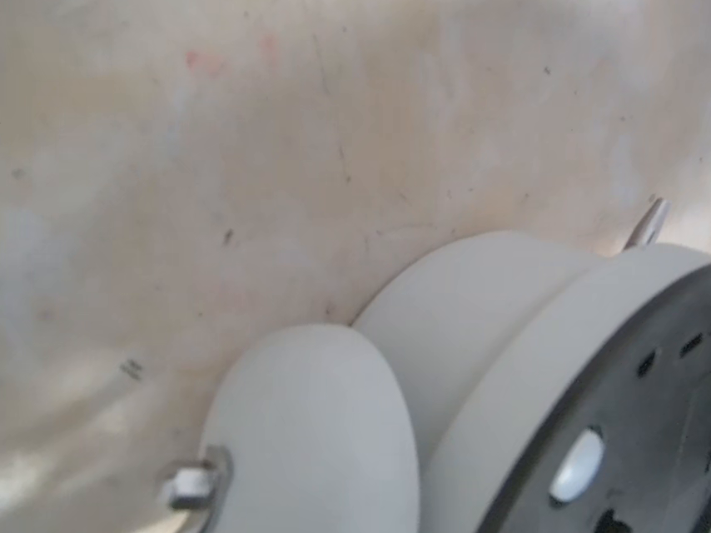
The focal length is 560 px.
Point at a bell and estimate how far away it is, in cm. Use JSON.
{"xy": [310, 489], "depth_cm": 7.6}
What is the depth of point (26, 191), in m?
0.073
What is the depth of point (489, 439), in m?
0.081
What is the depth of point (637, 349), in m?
0.086
